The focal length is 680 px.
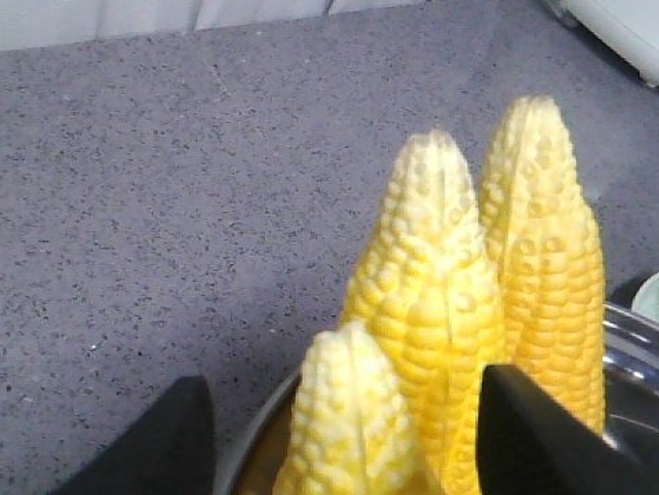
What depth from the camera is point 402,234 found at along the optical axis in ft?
0.469

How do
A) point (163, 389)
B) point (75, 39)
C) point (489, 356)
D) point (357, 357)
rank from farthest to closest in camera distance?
point (75, 39)
point (163, 389)
point (489, 356)
point (357, 357)

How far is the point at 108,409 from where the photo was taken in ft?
0.980

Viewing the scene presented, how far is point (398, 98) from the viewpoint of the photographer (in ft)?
1.716

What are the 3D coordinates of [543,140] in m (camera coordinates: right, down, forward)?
(0.053, -0.026, 0.168)

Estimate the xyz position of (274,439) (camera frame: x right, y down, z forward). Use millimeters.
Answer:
(-14, 48, 171)

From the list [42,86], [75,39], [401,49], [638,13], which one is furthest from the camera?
[638,13]

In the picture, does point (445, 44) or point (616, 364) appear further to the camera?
point (445, 44)

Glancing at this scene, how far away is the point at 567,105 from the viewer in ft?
1.989

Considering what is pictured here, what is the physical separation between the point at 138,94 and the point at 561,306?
32.8 cm

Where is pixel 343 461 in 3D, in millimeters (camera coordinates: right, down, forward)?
(2, 35, 111)

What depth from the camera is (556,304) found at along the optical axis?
0.567 ft

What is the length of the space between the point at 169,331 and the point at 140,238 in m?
0.058

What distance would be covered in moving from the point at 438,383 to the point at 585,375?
5.9 cm

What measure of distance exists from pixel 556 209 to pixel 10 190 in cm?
28.5

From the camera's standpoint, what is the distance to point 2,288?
31.7cm

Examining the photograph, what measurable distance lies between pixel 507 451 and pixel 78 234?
29.3cm

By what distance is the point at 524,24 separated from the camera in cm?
67.9

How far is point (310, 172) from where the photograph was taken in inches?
17.25

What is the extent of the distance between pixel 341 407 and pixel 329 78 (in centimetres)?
42.6

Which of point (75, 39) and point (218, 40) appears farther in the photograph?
point (218, 40)

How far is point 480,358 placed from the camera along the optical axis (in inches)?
5.86

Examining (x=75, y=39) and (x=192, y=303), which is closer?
(x=192, y=303)
